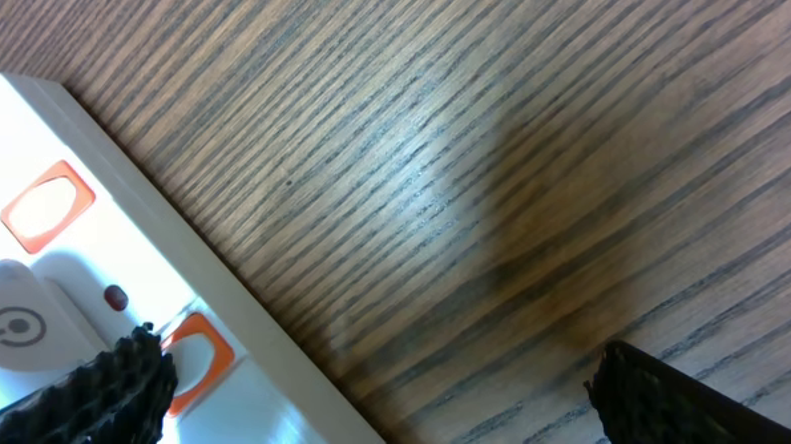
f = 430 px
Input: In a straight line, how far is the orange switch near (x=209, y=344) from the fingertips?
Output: About 1.9 in straight-line.
